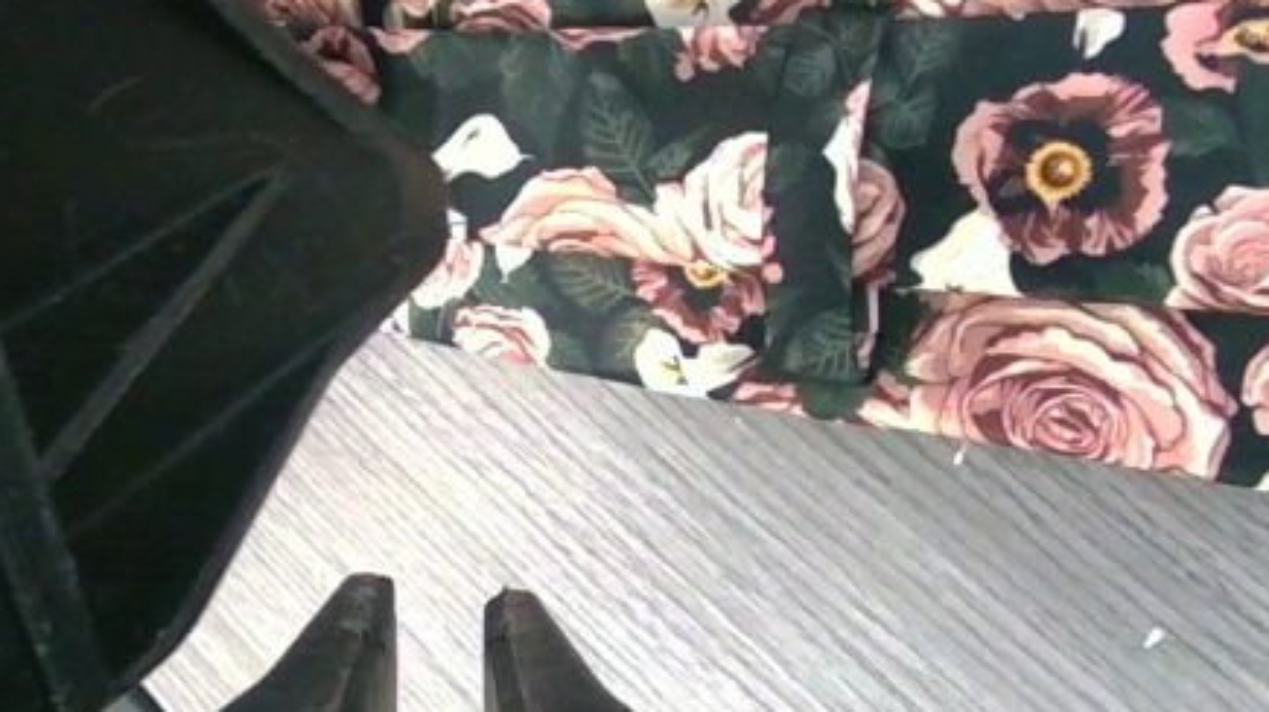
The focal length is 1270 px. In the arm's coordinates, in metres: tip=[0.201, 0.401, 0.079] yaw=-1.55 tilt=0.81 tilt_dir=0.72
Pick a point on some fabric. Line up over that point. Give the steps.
Fabric: at (1200, 185)
Where the gripper would land: (677, 476)
Offset right in the image ≈ 0.068 m
Offset up in the image ≈ 0.050 m
Image right, in the arm's axes = (cos(yaw), sin(yaw)) = (cos(-1.55), sin(-1.55)) = (0.021, -1.000)
Image up, in the arm's axes = (-sin(yaw), cos(yaw)) = (1.000, 0.021)
Move = offset right · image right + offset up · image up = 0.068 · (0.021, -1.000) + 0.050 · (1.000, 0.021) = (0.051, -0.067) m
Target = tip + move = (0.201, 0.401) + (0.051, -0.067) = (0.252, 0.334) m
Distance to move = √(0.051² + (-0.067)²) = 0.084 m
Lined up before the move (within 0.02 m)? 0.084 ≥ 0.02, so no
